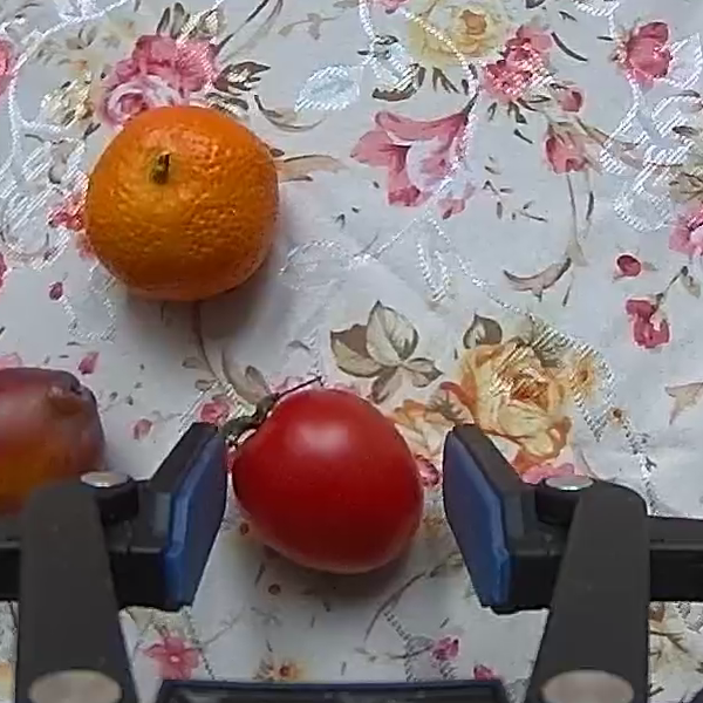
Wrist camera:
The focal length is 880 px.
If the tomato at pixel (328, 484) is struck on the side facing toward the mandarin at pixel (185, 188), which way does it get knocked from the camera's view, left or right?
Right.
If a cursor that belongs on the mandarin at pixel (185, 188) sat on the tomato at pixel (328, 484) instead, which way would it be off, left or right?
Right.
